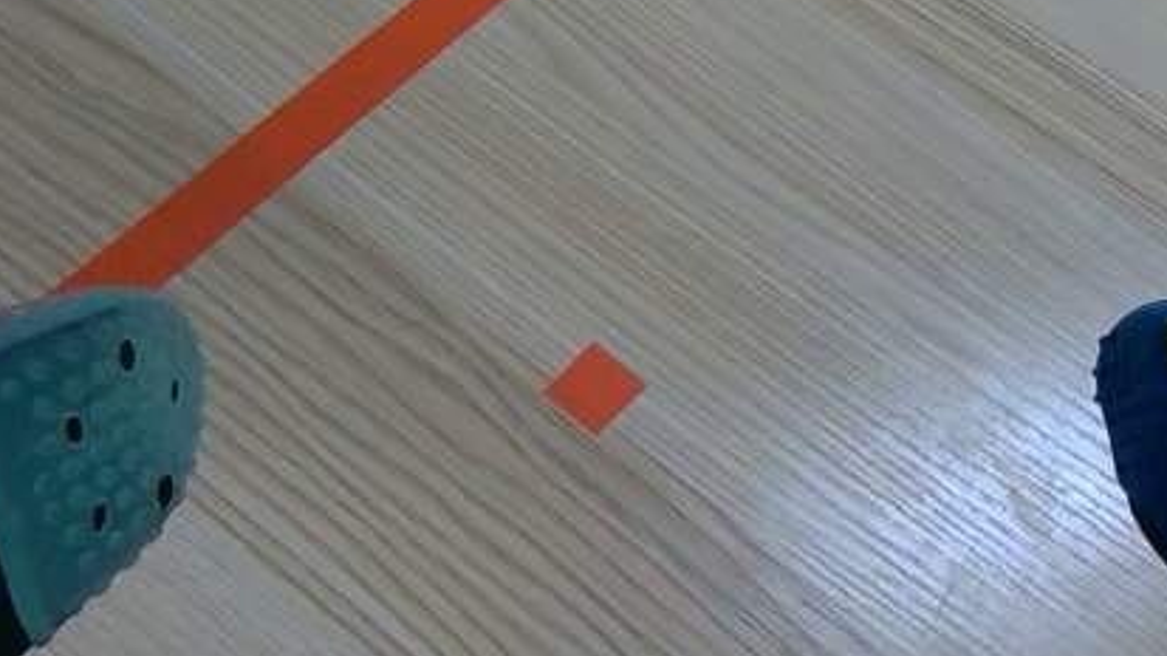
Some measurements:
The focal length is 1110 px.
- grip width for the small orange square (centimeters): 2.0
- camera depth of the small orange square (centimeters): 29.9
